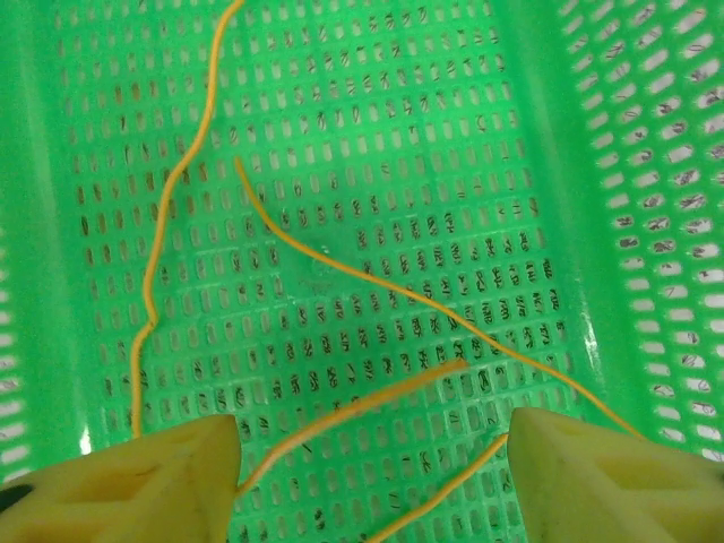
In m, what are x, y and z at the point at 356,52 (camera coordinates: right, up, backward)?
(-0.003, 0.084, -0.167)

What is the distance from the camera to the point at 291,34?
0.548 ft

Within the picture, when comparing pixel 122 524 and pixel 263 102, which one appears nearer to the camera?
pixel 122 524

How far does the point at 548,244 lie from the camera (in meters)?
0.163

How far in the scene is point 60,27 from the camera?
6.44 inches

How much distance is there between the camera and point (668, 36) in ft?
0.393

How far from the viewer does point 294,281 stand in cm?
15.9

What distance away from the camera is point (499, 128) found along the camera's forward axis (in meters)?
0.167

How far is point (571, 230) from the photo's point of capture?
0.160 meters

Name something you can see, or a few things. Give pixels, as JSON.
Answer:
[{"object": "yellow cable", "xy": [393, 285]}]

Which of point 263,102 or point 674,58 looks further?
point 263,102

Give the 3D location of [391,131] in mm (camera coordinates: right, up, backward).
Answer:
(10, 53, -165)

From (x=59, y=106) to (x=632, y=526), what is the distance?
0.669ft

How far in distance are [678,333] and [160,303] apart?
170 millimetres

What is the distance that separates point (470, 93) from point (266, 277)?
10.4 cm

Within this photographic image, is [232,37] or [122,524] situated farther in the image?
[232,37]

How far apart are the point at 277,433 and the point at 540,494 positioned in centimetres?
9.9

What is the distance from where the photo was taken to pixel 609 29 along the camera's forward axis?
0.449 feet
